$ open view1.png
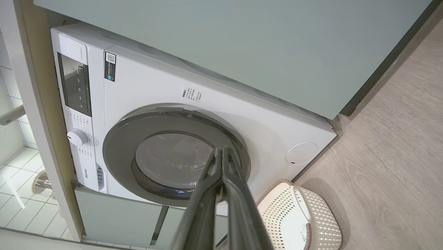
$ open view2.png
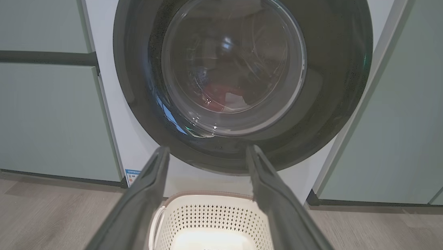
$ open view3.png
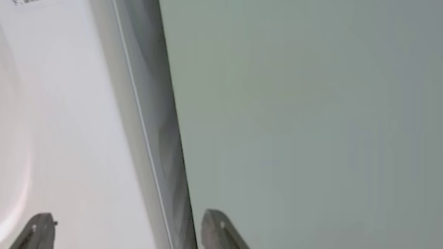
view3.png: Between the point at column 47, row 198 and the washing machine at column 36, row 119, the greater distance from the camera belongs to the point at column 47, row 198.
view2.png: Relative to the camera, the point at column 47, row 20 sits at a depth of 393mm.
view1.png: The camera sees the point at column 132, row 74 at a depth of 405mm.
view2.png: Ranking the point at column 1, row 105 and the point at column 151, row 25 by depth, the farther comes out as the point at column 1, row 105.
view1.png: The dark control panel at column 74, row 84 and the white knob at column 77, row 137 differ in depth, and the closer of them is the dark control panel.
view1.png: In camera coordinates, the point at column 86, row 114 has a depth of 490mm.
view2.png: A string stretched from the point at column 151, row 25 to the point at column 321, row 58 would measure 343mm.
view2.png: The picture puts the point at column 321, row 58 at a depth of 397mm.
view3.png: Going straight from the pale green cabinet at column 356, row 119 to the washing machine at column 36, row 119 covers 225mm.
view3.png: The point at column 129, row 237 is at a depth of 325mm.
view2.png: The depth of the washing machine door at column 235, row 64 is 455mm.
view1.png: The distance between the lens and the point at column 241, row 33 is 365mm.
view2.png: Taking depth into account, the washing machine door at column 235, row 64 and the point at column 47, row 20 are 415mm apart.
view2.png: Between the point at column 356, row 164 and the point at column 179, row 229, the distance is 553mm.
